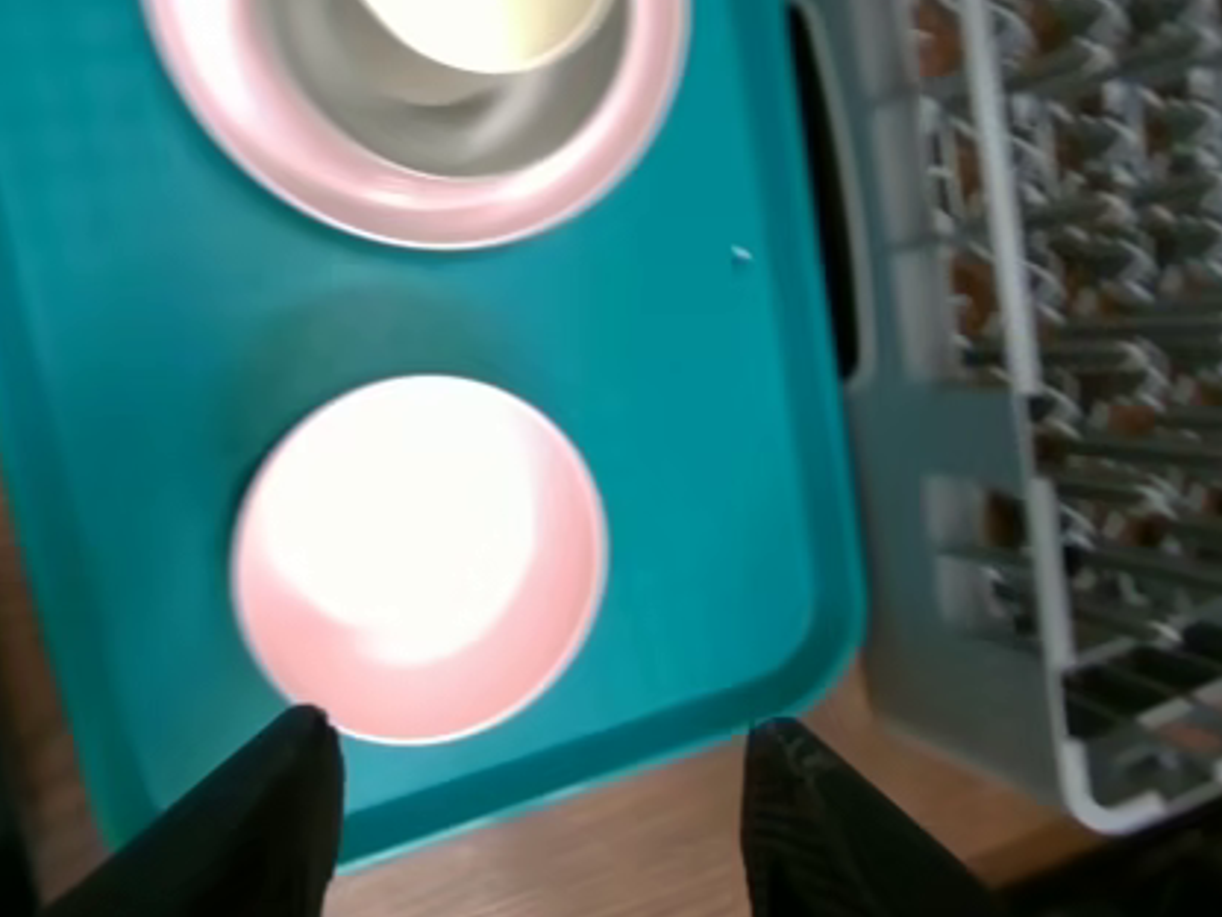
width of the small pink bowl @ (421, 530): 12.2 centimetres
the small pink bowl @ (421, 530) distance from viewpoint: 34.9 centimetres
